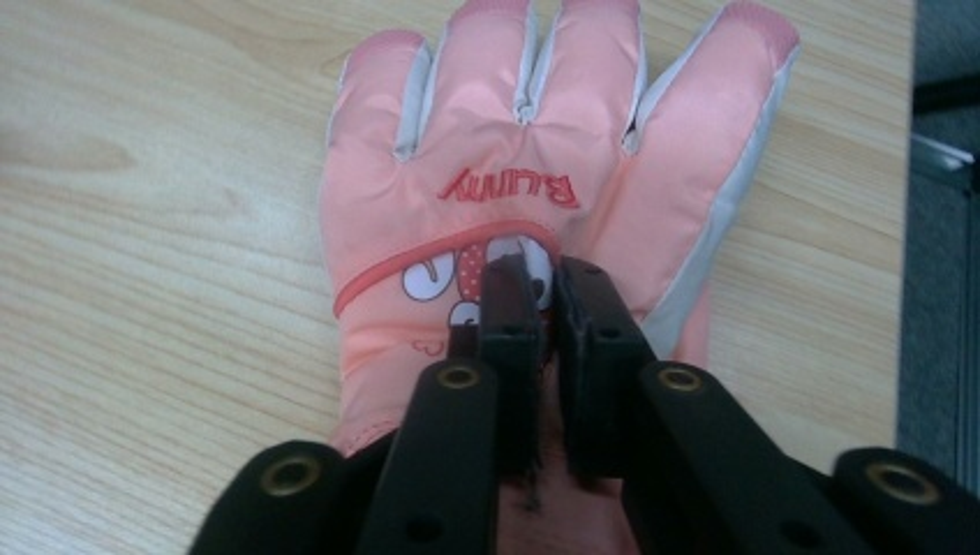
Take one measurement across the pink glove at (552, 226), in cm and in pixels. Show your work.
Actual size ≈ 9.1 cm
Edge pixels: (324, 226), (726, 226)
Size in pixels = 726 − 324 = 402 px
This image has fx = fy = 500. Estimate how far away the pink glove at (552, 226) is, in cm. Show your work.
Depth = focal length × actual size / size in pixels = 500 × 9.1 / 402 = 11.3 cm
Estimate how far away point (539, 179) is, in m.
0.113
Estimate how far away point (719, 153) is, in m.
0.115
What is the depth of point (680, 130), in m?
0.119
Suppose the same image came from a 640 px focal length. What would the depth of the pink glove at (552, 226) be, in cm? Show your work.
Depth = focal length × actual size / size in pixels = 640 × 9.1 / 402 = 14.5 cm
